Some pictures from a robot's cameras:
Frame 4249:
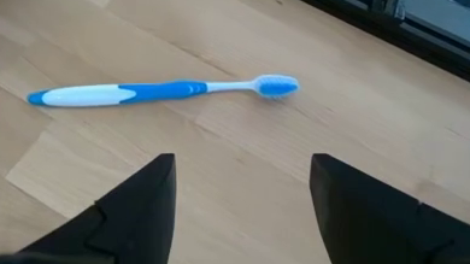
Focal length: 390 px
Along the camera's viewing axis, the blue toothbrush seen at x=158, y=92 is 260 millimetres out.
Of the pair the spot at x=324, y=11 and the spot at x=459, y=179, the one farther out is the spot at x=324, y=11.
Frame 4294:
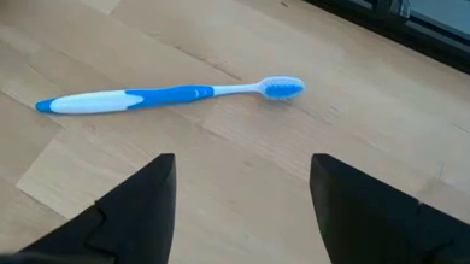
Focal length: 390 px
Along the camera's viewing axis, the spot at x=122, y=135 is 254 millimetres out.
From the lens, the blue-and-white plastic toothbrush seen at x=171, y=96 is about 263 millimetres away.
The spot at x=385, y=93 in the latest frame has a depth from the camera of 297 millimetres.
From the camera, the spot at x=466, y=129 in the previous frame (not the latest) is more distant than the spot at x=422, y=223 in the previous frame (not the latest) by 228 millimetres.
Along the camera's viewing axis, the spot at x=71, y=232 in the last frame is 62 millimetres out.
